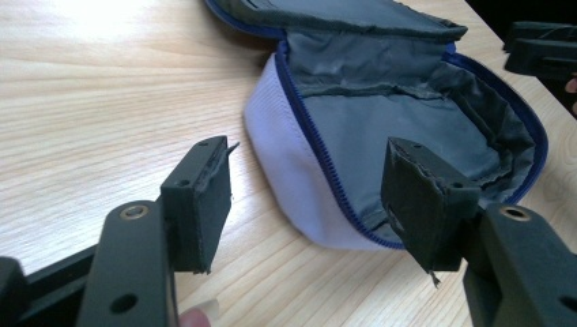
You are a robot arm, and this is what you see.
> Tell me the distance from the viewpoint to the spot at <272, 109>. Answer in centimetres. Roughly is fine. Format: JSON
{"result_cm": 15}
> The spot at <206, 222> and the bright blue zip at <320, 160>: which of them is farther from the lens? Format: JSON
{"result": "bright blue zip at <320, 160>"}
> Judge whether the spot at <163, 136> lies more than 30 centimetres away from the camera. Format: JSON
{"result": false}
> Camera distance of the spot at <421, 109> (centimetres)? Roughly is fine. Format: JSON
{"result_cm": 24}
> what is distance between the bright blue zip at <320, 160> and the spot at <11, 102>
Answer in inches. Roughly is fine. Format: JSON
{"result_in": 5}
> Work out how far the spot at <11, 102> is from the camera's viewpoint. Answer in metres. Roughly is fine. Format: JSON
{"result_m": 0.13}
